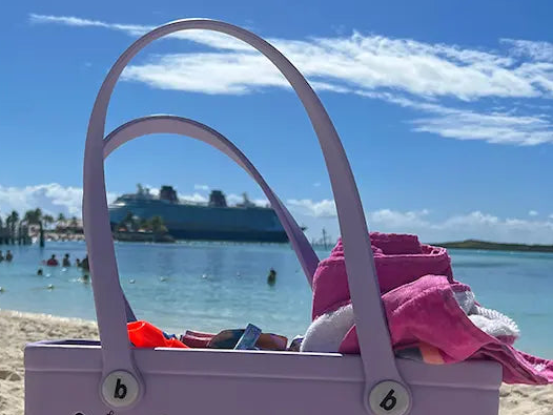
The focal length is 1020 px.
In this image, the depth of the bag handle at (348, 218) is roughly 79 cm.
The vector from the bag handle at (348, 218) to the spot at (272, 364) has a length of 13 cm.
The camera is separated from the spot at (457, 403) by 79 cm.
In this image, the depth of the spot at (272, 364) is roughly 80 cm.
